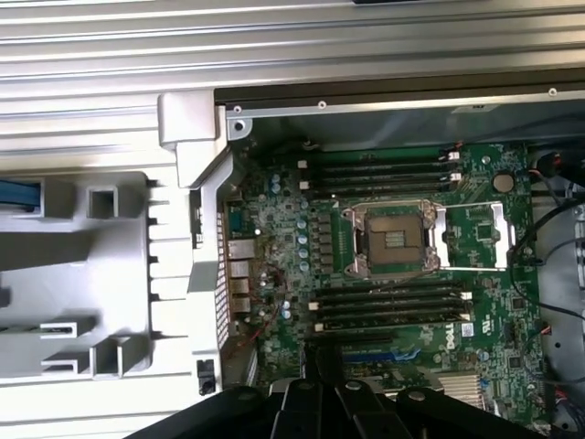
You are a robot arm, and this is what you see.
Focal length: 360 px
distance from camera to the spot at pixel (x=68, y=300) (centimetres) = 36.5
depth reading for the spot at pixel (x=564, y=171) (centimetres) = 37.1
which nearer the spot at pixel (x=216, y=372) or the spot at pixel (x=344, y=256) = spot at pixel (x=216, y=372)
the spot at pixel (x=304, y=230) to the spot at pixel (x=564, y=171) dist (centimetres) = 27.9
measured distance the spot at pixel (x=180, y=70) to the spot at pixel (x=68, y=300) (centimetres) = 26.6
